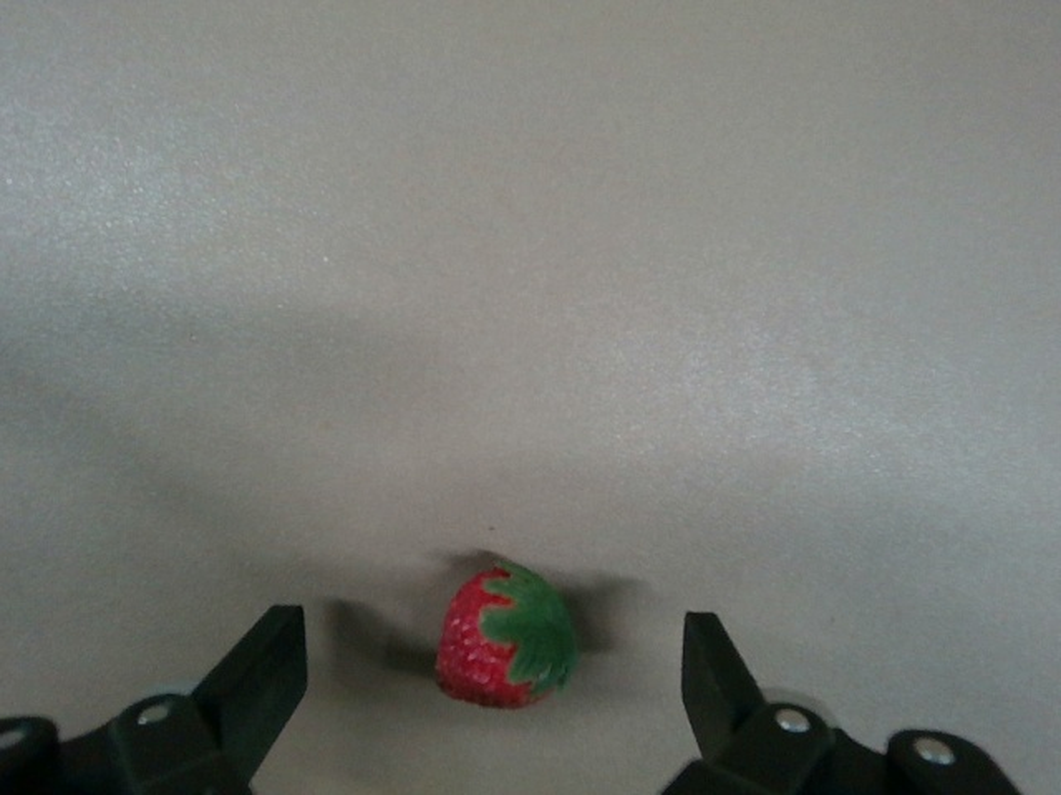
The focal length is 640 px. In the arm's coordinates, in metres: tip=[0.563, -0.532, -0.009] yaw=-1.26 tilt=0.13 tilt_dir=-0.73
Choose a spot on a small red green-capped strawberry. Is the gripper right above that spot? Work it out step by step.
Small red green-capped strawberry: at (506, 646)
Where the gripper would land: (495, 647)
Error right in the picture ≈ 0.002 m
Error up in the picture ≈ 0.009 m
Picture right, in the arm's axes = (cos(yaw), sin(yaw)) = (cos(-1.26), sin(-1.26)) = (0.306, -0.952)
Picture up, in the arm's axes = (-sin(yaw), cos(yaw)) = (0.952, 0.306)
Move = error right * picture right + error up * picture up = 0.002 * (0.306, -0.952) + 0.009 * (0.952, 0.306) = (0.009, 0.001) m
New position = tip + move = (0.563, -0.532) + (0.009, 0.001) = (0.572, -0.531) m
Distance to move = sqrt(0.009^2 + 0.001^2) = 0.009 m
Lined up (within 0.02 m)? 0.009 < 0.02, so yes
